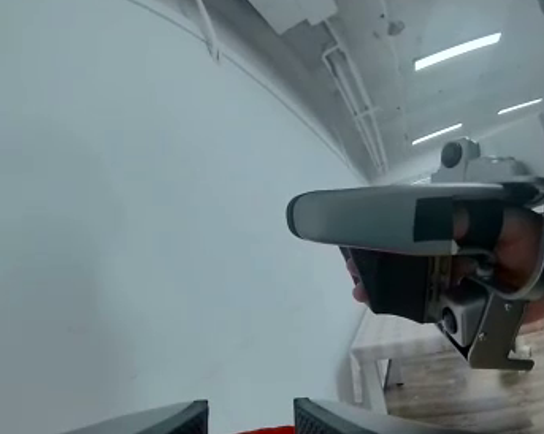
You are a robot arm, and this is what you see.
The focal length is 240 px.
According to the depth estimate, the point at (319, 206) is 4.5 inches from the camera.
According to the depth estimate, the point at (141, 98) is 20.6 inches from the camera.
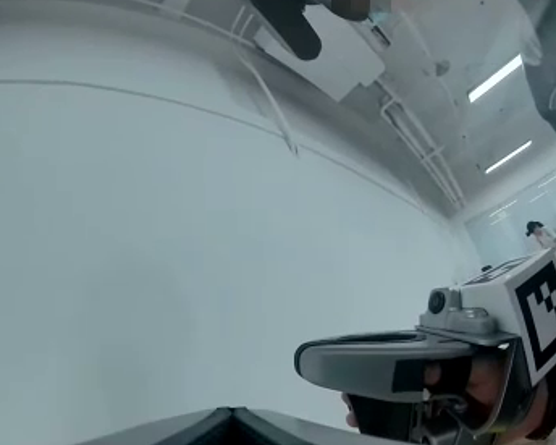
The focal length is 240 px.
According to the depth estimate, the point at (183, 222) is 23.5 inches from the camera.
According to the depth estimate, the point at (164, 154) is 27.3 inches from the camera.
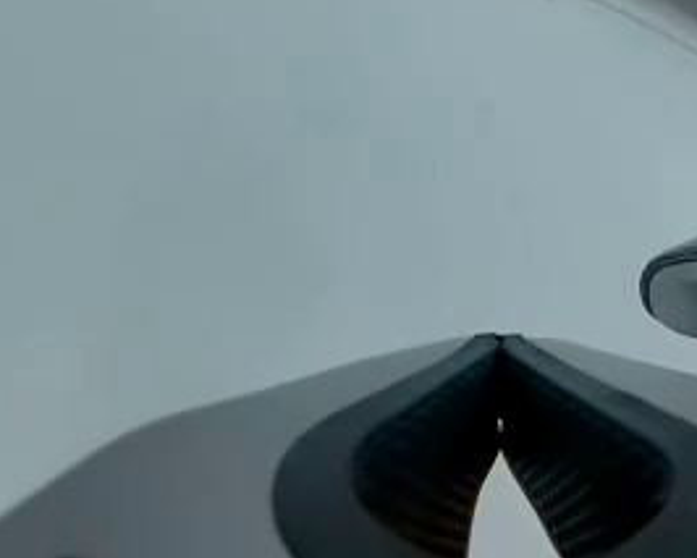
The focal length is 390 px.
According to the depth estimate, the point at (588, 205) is 26.9 inches from the camera.
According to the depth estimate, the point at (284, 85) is 21.0 inches from the camera.
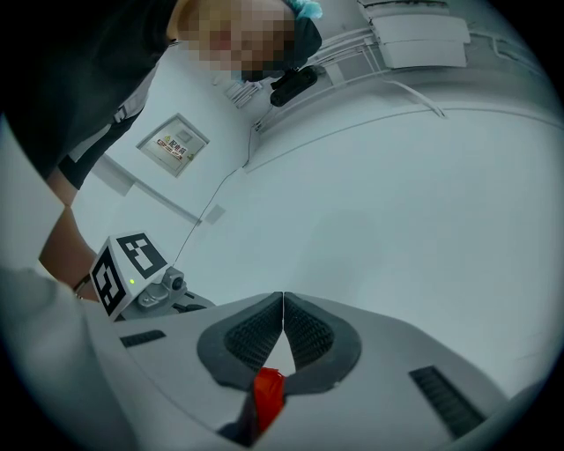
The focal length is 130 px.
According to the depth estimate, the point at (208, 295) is 27.2 inches from the camera.
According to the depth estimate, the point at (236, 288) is 23.2 inches from the camera.
